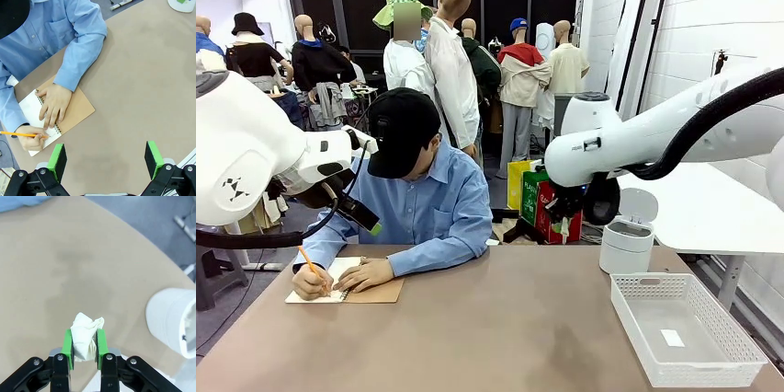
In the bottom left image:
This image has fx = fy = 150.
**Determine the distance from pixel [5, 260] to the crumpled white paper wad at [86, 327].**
10.7 inches.

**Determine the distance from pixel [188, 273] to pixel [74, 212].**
59.7 inches.

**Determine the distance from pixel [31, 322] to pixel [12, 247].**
7.1 inches.

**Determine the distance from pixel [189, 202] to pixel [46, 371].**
83.2 inches.

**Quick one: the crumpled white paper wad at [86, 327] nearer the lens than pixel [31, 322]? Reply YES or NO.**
YES.

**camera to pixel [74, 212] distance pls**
12.0 inches.

